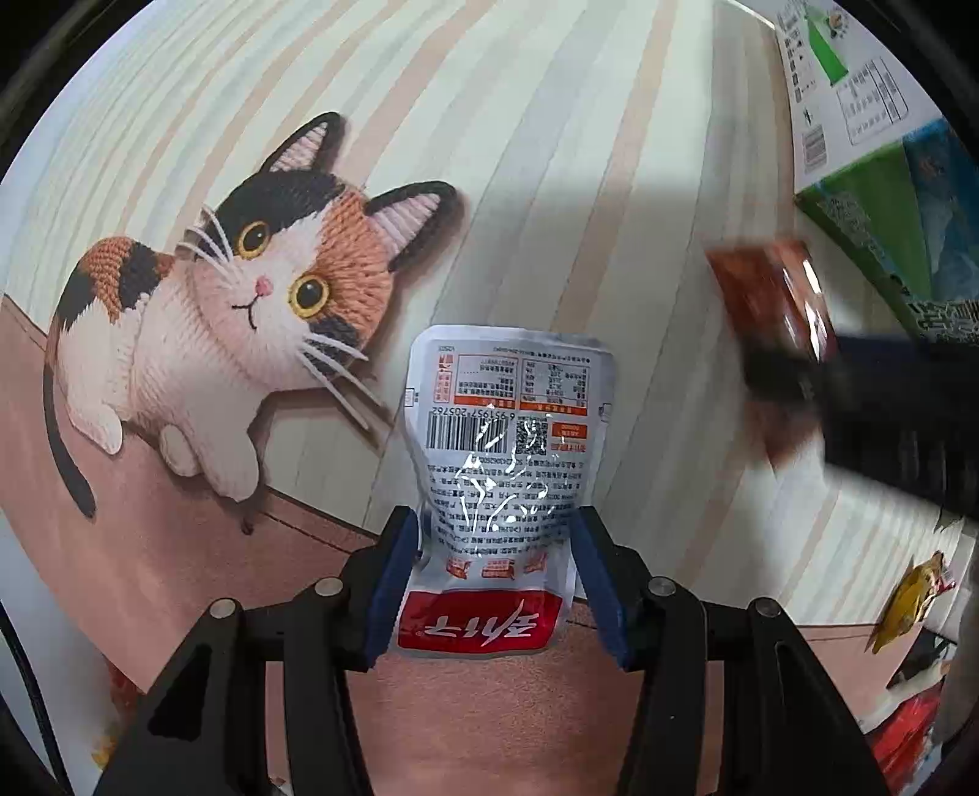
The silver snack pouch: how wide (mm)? 54
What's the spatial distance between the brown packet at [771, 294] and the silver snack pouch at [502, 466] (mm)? 117
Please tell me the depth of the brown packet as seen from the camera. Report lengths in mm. 105
